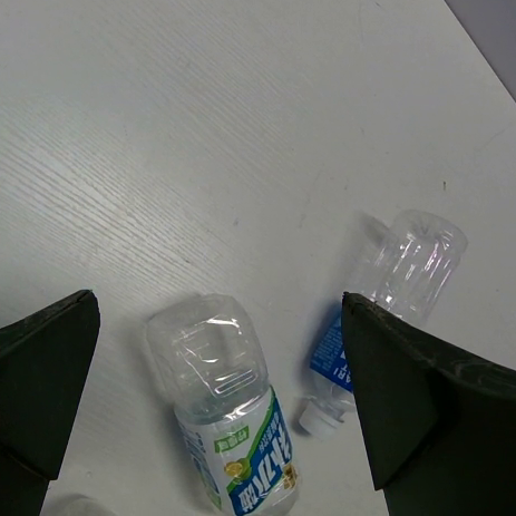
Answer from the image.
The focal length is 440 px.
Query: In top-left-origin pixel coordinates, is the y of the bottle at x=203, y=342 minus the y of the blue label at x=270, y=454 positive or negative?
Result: negative
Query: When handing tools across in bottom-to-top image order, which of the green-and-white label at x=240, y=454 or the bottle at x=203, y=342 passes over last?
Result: the bottle
